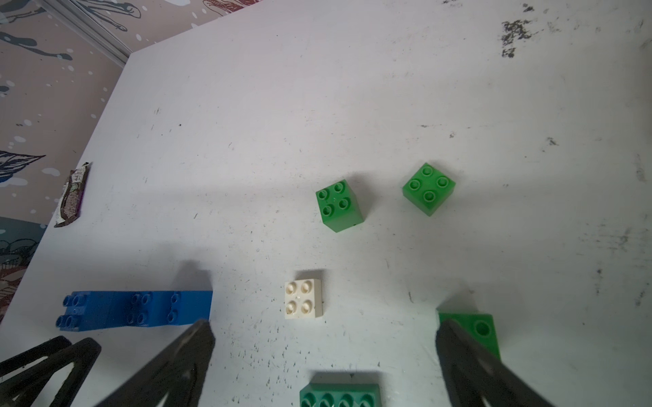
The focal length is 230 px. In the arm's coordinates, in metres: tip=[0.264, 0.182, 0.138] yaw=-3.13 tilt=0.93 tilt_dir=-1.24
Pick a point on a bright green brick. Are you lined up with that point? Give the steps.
Bright green brick: pixel (361, 390)
Where the gripper would land if lowered vertically: (381, 317)
Offset right in the image: about -0.017 m
Offset up in the image: about -0.048 m
Image right, in the arm's axes = (cos(yaw), sin(yaw)) = (cos(-3.13), sin(-3.13)) = (-1.000, -0.012)
Image up, in the arm's axes = (-sin(yaw), cos(yaw)) = (0.012, -1.000)
Move = offset right * image right + offset up * image up = -0.017 * (-1.000, -0.012) + (-0.048) * (0.012, -1.000) = (0.016, 0.048) m
New position = tip + move = (0.264, 0.182) + (0.016, 0.048) = (0.280, 0.230) m
Length of the move = sqrt(0.016^2 + 0.048^2) = 0.051 m
Lined up (within 0.02 m)? 0.051 >= 0.02, so no
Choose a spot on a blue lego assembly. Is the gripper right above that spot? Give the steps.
Blue lego assembly: pixel (96, 310)
Where the gripper would land if lowered vertically: (381, 317)
Offset right in the image: about -0.244 m
Offset up in the image: about 0.004 m
Image right, in the arm's axes = (cos(yaw), sin(yaw)) = (cos(-3.13), sin(-3.13)) = (-1.000, -0.012)
Image up, in the arm's axes = (-sin(yaw), cos(yaw)) = (0.012, -1.000)
Move = offset right * image right + offset up * image up = -0.244 * (-1.000, -0.012) + 0.004 * (0.012, -1.000) = (0.244, -0.001) m
New position = tip + move = (0.264, 0.182) + (0.244, -0.001) = (0.508, 0.181) m
Length of the move = sqrt(0.244^2 + (-0.001)^2) = 0.244 m
Lined up (within 0.02 m)? 0.244 >= 0.02, so no
